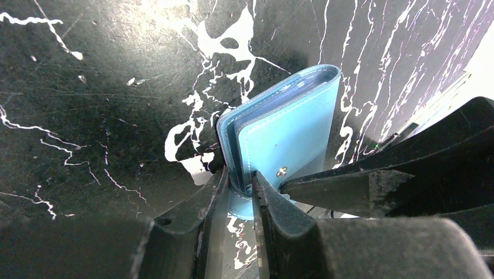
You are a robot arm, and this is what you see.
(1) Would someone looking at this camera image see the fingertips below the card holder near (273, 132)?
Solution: Yes
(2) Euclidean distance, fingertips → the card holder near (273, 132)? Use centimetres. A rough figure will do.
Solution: Approximately 3 cm
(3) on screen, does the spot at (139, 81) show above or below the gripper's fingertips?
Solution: Above
